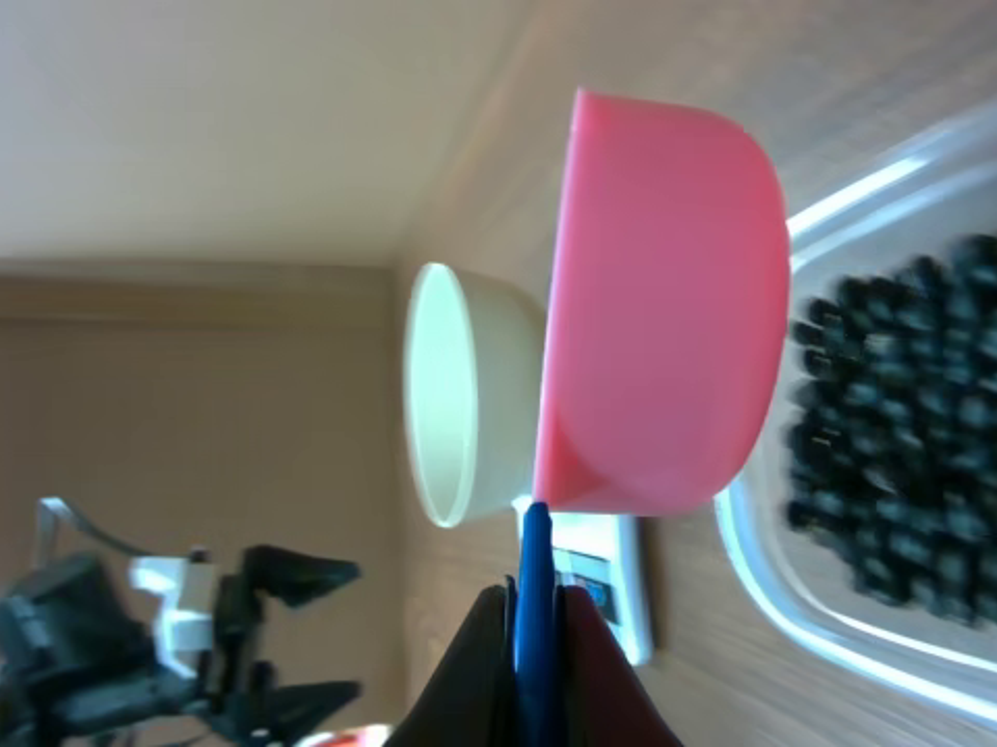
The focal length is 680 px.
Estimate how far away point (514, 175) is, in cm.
58.5
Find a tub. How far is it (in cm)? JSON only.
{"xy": [877, 625], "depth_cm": 17.7}
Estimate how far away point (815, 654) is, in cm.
27.1
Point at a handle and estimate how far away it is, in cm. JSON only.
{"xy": [534, 604], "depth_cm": 7.7}
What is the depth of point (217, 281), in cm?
109.1
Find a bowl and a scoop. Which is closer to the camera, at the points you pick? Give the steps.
Bowl: at (451, 395), depth ≈ 50.5 cm
Scoop: at (659, 312), depth ≈ 10.3 cm
Comparison: 10.3 < 50.5
Closer to the camera: scoop
